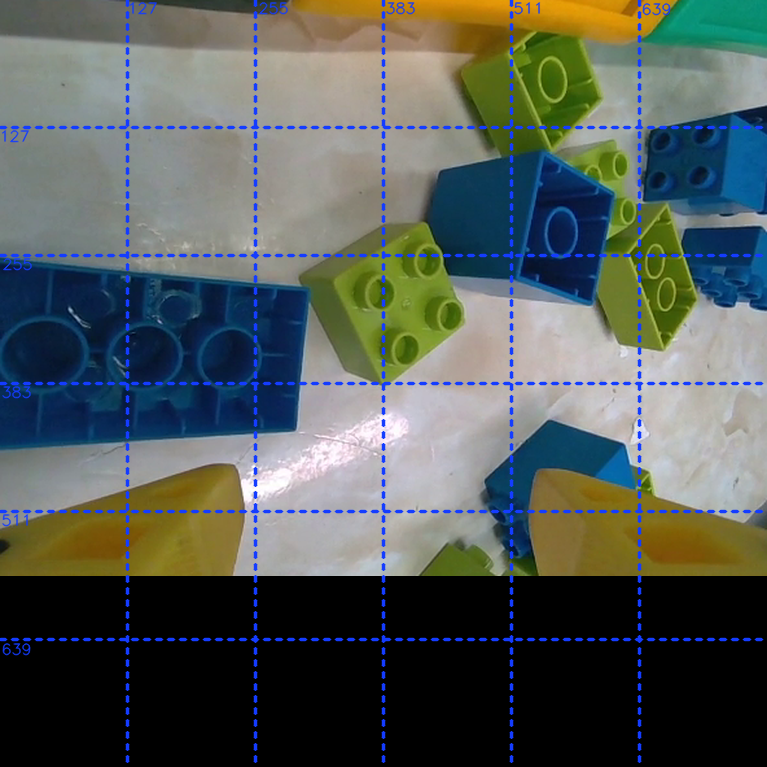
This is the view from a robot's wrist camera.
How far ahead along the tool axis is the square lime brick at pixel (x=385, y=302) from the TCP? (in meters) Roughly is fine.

0.04 m.

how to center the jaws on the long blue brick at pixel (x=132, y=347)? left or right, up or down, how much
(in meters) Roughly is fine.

Left 0.05 m, up 0.02 m.

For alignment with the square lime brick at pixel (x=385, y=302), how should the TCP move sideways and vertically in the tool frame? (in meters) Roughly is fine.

Left 0.00 m, up 0.02 m.

